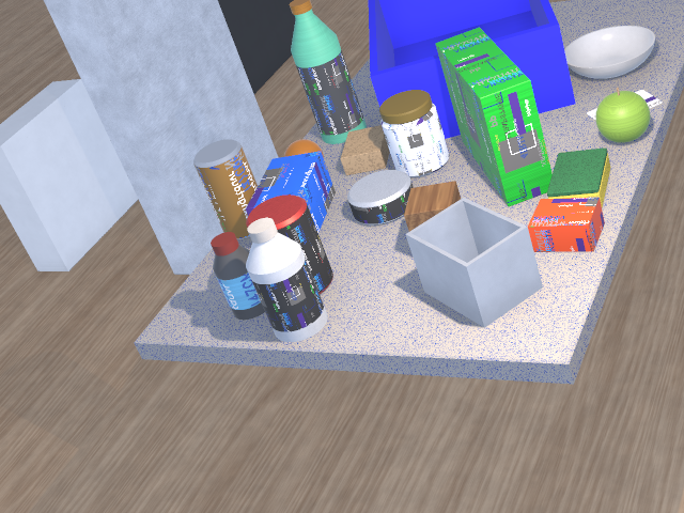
Is the box at [496, 115] less than 0.7m from the camera? Yes or no?
Answer: no
Could you estimate how far the bottle at [284, 283] is from the camera? I need it in m. Leave out the unit.
Answer: 1.17
Which one's further back, the bin at [484, 276] or pixel [313, 199]?
Answer: pixel [313, 199]
Could you estimate how much farther pixel [450, 173] is from the camera than pixel [310, 297]? I need it in m. Leave out the unit.
Answer: 0.22
Work out whether pixel [299, 61] or pixel [584, 227] is the more distant one.
Answer: pixel [299, 61]
